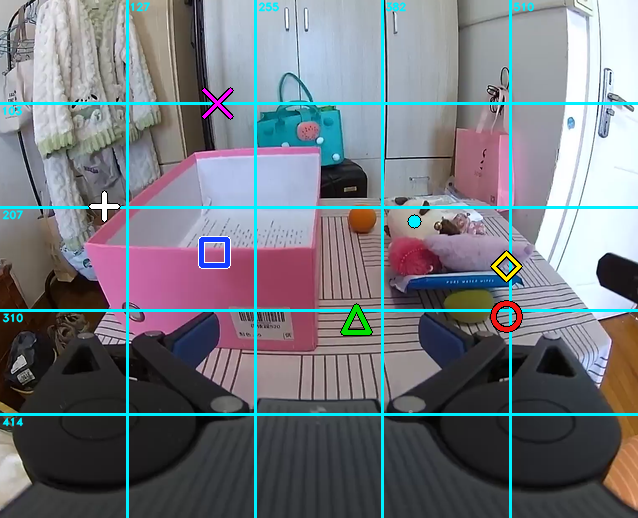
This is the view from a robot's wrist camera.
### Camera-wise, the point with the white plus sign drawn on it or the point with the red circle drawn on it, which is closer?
point with the red circle drawn on it

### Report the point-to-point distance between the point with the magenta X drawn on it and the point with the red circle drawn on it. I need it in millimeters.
1167

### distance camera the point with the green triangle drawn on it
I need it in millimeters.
306

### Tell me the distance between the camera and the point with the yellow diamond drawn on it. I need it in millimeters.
367

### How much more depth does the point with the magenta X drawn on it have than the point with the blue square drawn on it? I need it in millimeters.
841

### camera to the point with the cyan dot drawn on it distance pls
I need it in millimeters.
355

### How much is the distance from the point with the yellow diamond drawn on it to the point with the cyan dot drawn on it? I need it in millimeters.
153

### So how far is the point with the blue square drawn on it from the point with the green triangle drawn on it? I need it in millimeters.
160

